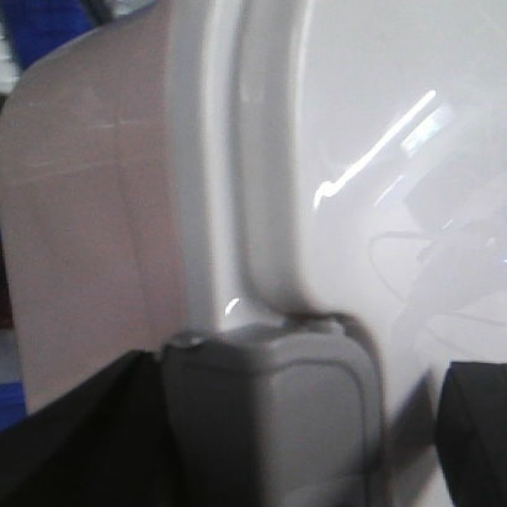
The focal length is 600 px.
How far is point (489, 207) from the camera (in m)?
0.14
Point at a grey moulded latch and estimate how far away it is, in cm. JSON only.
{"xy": [275, 406], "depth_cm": 8.5}
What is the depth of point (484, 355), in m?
0.14
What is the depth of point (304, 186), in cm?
9.3
